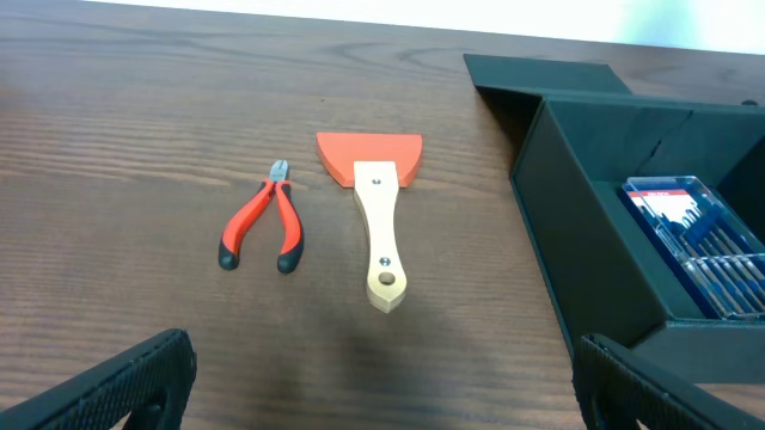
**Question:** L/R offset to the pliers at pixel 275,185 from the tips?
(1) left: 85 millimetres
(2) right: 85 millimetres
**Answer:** 1

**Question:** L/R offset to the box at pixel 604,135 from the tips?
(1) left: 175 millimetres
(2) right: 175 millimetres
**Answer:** 2

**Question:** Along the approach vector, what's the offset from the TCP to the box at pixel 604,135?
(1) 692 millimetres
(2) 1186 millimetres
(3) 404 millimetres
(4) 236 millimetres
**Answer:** 4

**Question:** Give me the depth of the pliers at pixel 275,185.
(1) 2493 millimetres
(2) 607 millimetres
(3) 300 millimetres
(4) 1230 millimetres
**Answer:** 3

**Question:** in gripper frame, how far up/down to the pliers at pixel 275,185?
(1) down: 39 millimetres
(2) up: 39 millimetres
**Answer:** 1

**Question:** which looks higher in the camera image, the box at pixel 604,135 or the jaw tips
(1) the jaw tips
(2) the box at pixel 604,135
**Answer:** 2

